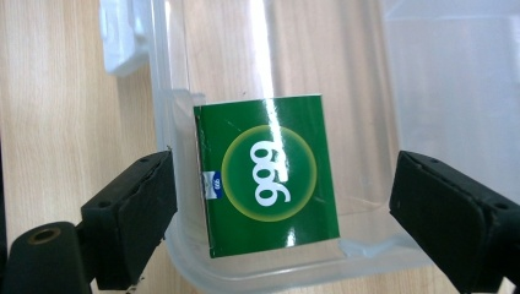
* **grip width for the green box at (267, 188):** 7.2 centimetres
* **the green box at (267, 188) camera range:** 15.0 centimetres
